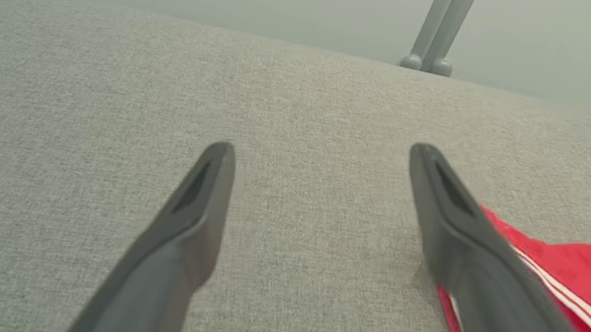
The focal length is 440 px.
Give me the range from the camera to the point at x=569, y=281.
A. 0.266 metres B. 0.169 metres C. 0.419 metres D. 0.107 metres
A
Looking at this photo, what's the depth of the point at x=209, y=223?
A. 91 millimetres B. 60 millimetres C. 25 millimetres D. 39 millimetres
A
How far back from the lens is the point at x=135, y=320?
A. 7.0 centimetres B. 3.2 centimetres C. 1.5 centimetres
A
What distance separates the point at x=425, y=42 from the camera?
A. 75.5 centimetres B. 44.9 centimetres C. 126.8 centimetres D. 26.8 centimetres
A
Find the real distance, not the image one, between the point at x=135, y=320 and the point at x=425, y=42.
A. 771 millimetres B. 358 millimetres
A
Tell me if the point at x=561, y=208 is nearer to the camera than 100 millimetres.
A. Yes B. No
B
